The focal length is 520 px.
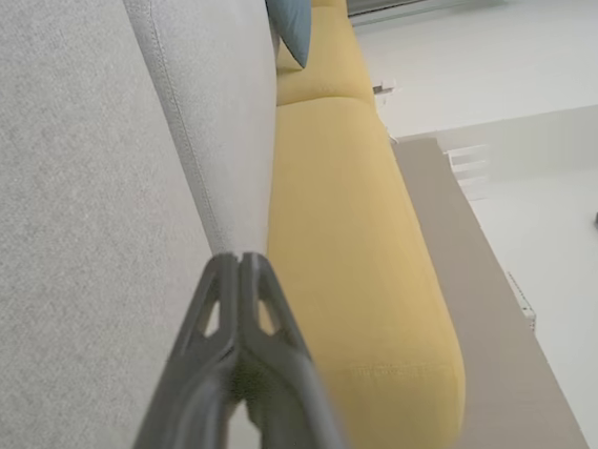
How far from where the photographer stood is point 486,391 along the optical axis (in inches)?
43.82

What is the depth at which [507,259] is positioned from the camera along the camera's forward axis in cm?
182.5

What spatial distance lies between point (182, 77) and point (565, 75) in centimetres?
212.0

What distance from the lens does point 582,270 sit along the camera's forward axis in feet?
5.688

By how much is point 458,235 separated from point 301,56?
2.702ft

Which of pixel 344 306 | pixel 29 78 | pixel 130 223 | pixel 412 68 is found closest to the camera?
pixel 29 78

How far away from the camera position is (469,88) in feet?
7.591

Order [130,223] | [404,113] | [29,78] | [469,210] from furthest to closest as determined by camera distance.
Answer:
[404,113]
[469,210]
[130,223]
[29,78]

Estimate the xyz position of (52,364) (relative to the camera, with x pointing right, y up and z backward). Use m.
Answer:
(-0.105, -0.060, -0.208)

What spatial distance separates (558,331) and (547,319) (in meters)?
0.052

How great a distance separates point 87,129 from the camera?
0.268 m

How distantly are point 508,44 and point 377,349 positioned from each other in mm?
2316

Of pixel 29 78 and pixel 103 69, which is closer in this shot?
pixel 29 78

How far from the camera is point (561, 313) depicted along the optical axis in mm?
1606

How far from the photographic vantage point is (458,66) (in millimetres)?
2539

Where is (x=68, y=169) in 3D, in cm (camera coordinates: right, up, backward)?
(-11.3, 2.7, -24.2)

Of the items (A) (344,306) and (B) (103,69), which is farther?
(A) (344,306)

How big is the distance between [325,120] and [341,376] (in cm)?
92.1

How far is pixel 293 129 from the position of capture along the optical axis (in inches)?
60.51

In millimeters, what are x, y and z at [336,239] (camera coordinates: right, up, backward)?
(75, -30, -1074)

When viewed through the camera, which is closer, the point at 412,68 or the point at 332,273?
the point at 332,273

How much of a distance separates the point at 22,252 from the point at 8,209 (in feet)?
0.061

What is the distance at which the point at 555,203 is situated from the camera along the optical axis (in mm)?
2026
